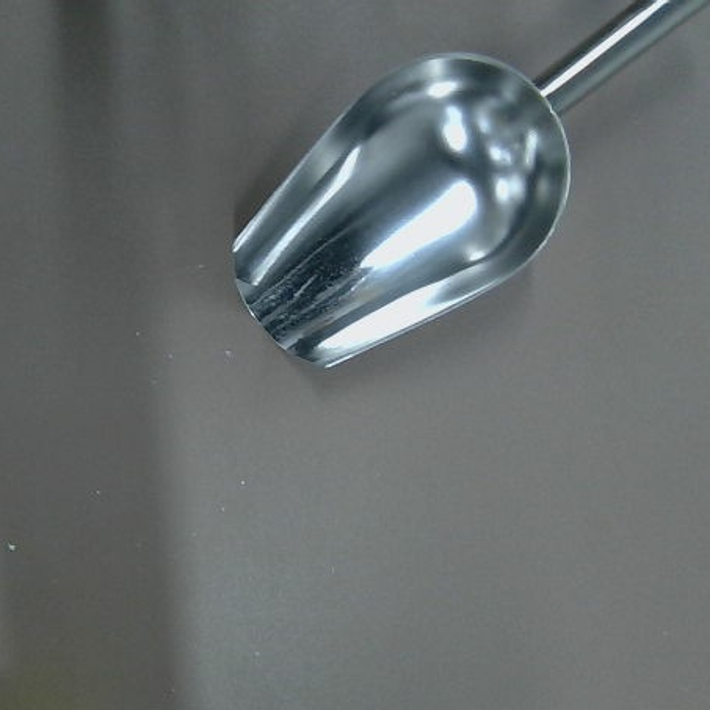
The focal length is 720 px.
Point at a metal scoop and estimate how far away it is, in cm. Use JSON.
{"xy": [406, 202], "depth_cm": 31.3}
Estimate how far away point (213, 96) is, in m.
0.333
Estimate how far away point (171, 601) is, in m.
0.358
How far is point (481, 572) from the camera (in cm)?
35.2
